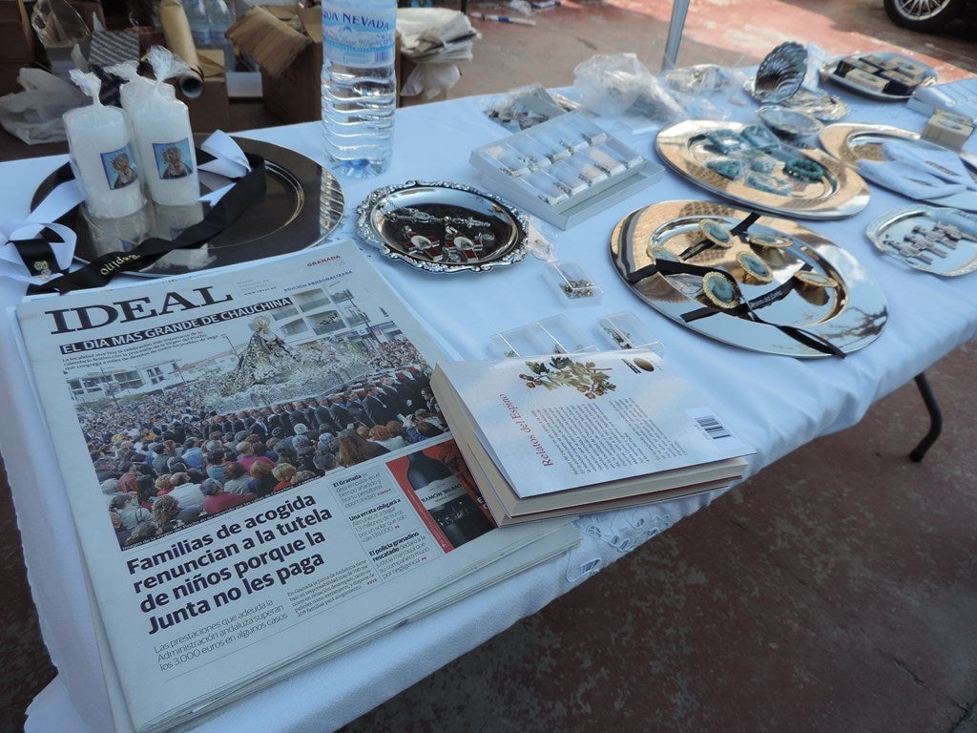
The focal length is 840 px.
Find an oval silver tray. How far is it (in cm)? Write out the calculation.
Location: (242, 240)
Opposite edges: (31, 208), (342, 199)
Apparent size = √((342 - 31)² + (208 - 199)²) = 311 px
Physical size ≈ 33.0 cm
Depth = focal length · physical size / apparent size = 840 · 33.0 / 311 = 89.1 cm
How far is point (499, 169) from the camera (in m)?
1.015
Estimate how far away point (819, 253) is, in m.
0.989
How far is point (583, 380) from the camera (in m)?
0.742
